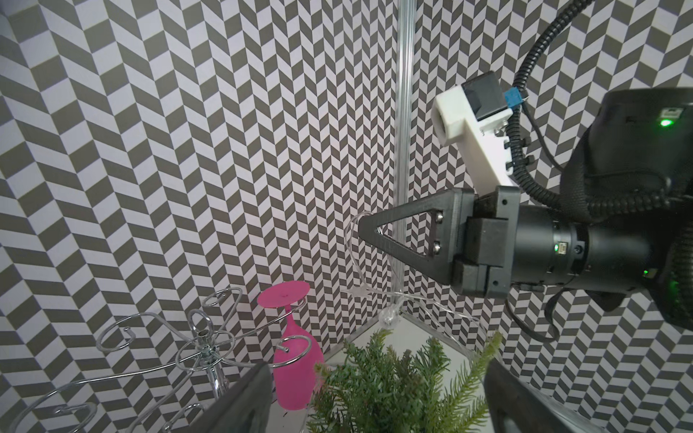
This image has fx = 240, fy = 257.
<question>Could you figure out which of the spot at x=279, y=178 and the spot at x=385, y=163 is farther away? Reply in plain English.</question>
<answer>The spot at x=385, y=163 is more distant.</answer>
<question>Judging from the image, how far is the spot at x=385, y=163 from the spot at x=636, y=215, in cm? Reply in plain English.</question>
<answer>The distance is about 56 centimeters.</answer>
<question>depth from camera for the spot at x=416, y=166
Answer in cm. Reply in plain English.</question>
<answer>I'd say 68 centimeters.</answer>
